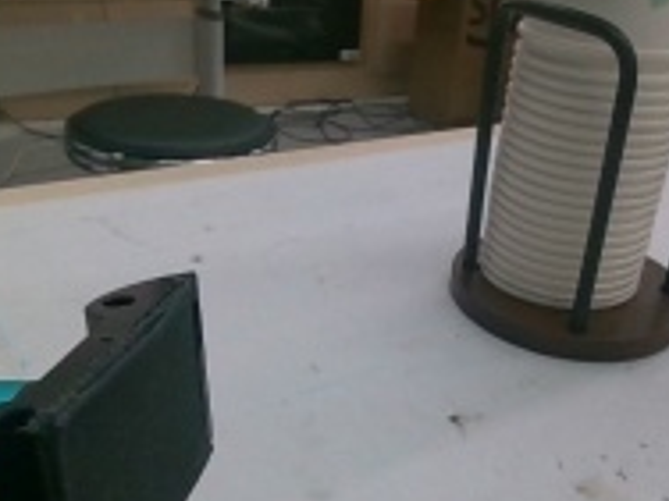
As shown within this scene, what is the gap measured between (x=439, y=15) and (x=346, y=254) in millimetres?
2473

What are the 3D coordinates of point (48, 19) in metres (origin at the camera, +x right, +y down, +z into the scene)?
(-0.700, -0.569, 2.058)

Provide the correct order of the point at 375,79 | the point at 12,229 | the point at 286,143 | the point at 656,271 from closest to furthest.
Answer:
the point at 656,271 → the point at 12,229 → the point at 286,143 → the point at 375,79

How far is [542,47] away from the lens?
290 millimetres

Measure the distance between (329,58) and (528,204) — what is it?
266.1 centimetres

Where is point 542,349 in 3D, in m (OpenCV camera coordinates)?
(0.085, 0.040, 0.305)

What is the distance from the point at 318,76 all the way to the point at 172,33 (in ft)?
3.247

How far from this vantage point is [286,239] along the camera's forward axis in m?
0.392

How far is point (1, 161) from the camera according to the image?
87.14 inches

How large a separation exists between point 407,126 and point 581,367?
2504mm

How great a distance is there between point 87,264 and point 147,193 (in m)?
0.088

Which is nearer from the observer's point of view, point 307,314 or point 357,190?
point 307,314

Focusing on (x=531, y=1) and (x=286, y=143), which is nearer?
(x=531, y=1)

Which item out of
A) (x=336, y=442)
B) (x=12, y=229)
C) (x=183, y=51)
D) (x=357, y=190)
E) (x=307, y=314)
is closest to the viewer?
(x=336, y=442)

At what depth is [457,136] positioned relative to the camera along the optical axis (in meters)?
0.570

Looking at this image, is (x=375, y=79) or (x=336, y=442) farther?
(x=375, y=79)

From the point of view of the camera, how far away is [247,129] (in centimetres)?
123.1

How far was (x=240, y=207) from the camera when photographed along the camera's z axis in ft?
1.393

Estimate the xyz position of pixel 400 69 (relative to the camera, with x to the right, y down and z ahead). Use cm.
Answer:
(26.3, -69.4, 302.5)

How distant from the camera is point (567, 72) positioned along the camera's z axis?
283 millimetres

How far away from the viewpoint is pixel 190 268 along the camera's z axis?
0.359 m

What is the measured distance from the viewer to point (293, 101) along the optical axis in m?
2.874

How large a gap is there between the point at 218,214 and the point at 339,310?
0.373 ft
